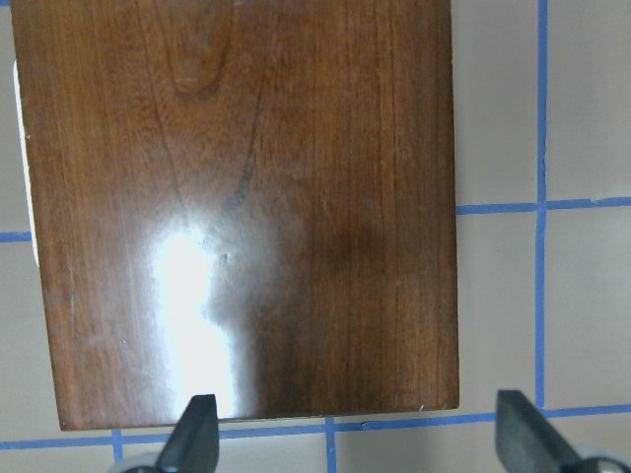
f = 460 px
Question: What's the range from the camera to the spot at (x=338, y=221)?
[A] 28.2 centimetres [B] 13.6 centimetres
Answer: [A]

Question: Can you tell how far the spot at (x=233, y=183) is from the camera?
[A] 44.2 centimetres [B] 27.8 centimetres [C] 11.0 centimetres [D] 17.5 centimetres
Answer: [B]

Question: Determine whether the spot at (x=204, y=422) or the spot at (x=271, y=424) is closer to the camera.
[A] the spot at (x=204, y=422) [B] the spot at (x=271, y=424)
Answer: [A]

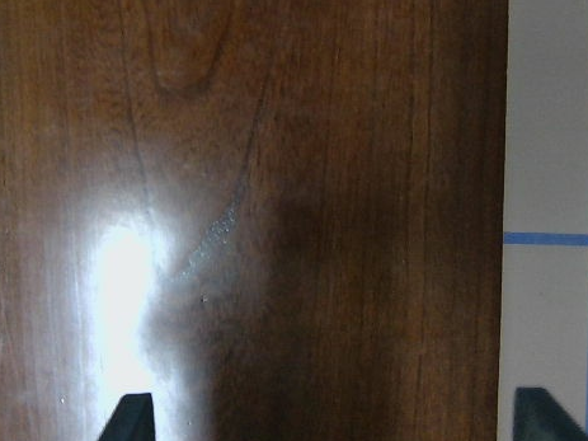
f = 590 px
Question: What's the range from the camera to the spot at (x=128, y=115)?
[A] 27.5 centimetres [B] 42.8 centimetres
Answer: [A]

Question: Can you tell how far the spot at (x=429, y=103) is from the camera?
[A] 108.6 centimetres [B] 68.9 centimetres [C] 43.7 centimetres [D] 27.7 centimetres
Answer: [D]

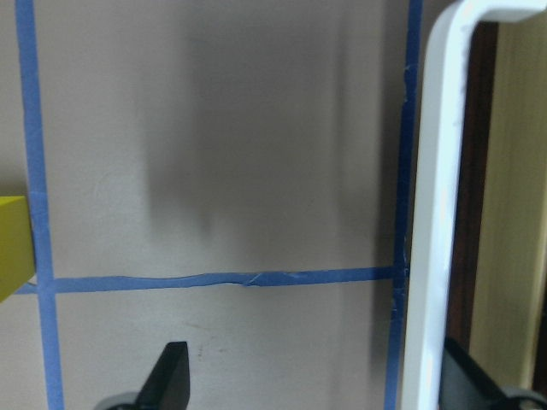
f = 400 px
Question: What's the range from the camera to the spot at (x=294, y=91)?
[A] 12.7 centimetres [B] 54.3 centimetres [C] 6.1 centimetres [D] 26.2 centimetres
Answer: [D]

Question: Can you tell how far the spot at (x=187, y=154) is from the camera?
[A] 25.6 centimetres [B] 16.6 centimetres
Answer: [A]

